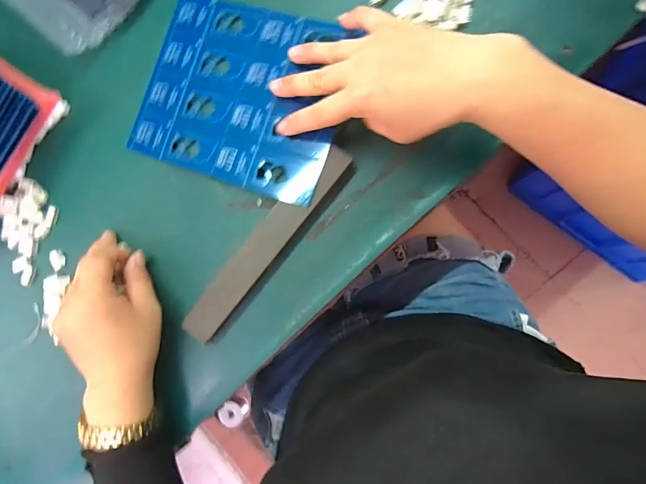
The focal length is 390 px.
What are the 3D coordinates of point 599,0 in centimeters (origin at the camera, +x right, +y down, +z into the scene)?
(23.3, -20.4, 34.3)

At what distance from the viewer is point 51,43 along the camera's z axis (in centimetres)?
36.3

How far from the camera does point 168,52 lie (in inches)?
14.53

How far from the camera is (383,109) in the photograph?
0.954ft

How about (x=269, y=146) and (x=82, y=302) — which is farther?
(x=269, y=146)

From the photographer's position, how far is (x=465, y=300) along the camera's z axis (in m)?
0.443

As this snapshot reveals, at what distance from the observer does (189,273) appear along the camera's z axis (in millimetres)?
356

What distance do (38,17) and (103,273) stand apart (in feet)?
0.896

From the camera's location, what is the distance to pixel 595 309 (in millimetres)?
1048

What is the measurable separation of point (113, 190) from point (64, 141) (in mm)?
73

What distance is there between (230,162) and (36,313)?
0.808 ft

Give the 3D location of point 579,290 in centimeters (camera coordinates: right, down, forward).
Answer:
(69.0, 13.3, 109.0)

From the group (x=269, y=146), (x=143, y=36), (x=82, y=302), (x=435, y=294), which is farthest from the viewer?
(x=435, y=294)

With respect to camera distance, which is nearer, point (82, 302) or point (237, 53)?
point (82, 302)

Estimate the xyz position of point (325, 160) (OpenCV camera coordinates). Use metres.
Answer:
(0.002, -0.070, 0.335)

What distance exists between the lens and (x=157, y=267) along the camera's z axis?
362 mm

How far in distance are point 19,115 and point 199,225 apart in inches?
7.61

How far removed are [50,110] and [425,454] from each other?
0.435 meters

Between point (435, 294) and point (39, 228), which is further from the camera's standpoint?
point (435, 294)

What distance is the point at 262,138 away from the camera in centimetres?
34.3

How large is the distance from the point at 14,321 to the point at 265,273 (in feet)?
0.869

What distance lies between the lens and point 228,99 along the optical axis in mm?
353

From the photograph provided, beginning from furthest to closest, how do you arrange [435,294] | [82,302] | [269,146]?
[435,294] → [269,146] → [82,302]
